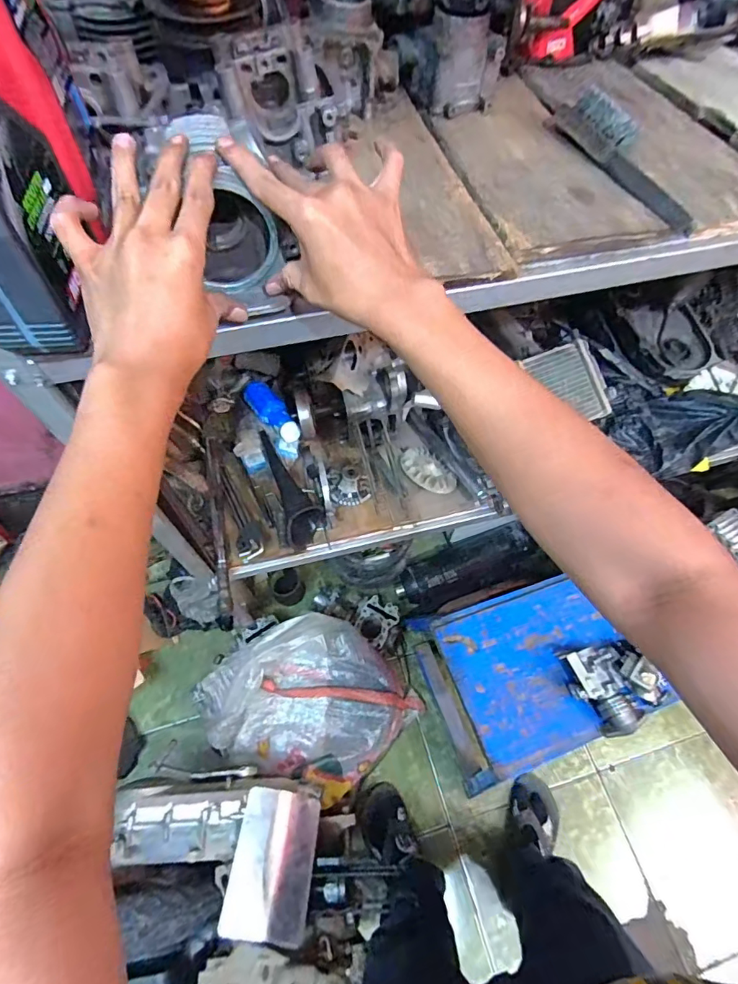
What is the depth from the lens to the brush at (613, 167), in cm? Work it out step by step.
Edge pixels: (556, 109), (693, 229)
Actual size across the line of sight ≈ 20.5 cm
Size in pixels = √((693 − 556)² + (229 − 109)²) = 182 px
Focal length ≈ 480 px
Depth = focal length × actual size ÷ size in pixels = 480 × 20.5 ÷ 182 = 54.1 cm
